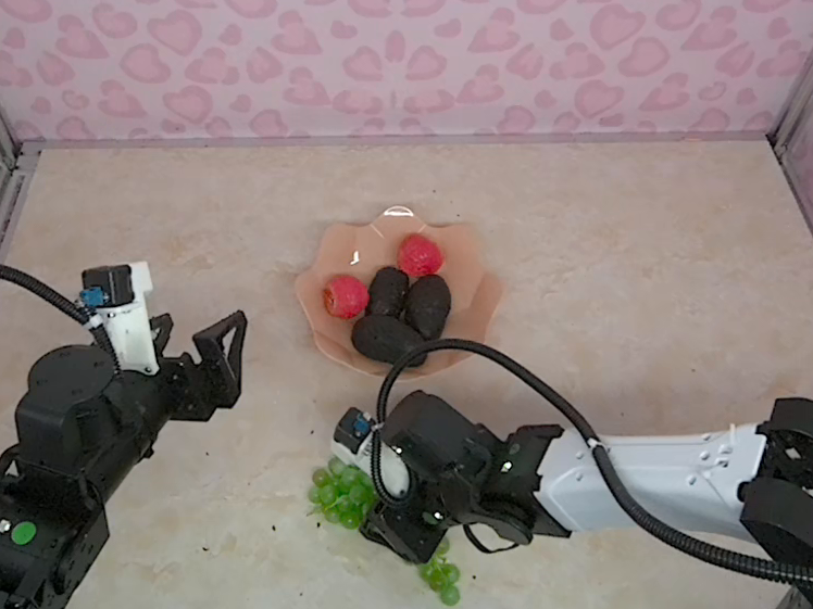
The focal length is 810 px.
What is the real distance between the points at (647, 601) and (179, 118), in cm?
88.3
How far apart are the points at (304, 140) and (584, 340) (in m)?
0.513
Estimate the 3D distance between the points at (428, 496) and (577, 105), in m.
0.699
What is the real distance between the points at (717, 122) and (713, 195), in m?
0.138
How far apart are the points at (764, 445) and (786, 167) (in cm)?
89.3
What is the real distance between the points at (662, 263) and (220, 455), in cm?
62.7
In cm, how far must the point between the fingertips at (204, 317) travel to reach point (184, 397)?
10.6
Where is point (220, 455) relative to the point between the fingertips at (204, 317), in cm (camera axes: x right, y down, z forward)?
-1.3, 17.9, 16.8
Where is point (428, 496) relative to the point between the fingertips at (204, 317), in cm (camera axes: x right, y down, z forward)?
20.7, 16.3, -0.8
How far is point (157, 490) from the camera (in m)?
0.892
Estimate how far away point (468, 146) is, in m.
1.233
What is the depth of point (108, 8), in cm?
109.3
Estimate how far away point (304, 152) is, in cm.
123.0
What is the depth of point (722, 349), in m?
1.005
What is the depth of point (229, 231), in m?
1.131
